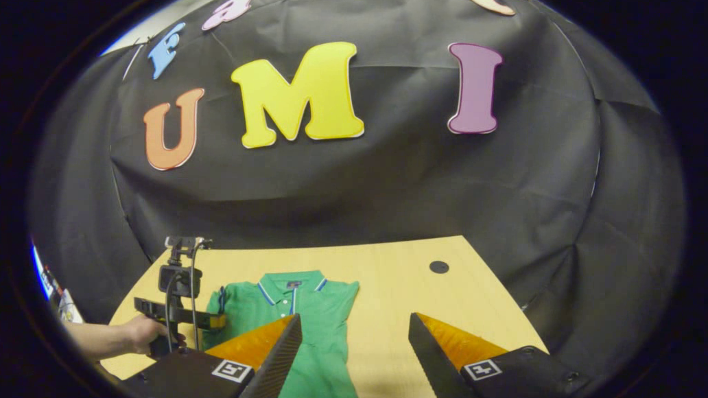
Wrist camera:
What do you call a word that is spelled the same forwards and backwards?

A word spelled the same in both directions is called a palindrome.

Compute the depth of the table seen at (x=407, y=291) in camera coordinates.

44.6 centimeters

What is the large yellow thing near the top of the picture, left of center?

A letter M

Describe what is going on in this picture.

A wide-angle view shows a light wooden table with a green collared shirt laid on it, in front of a black cloth backdrop decorated with colorful letters. Two gripper fingers with orange inner faces reach in from the bottom. On the left, a person's hand holds another device with a camera-like part on top.

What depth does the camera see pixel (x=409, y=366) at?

26.5 centimeters

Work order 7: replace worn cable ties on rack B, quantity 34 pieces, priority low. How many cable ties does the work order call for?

The work order calls for 34 pieces.

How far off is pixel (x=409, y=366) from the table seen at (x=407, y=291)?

20.3 centimeters

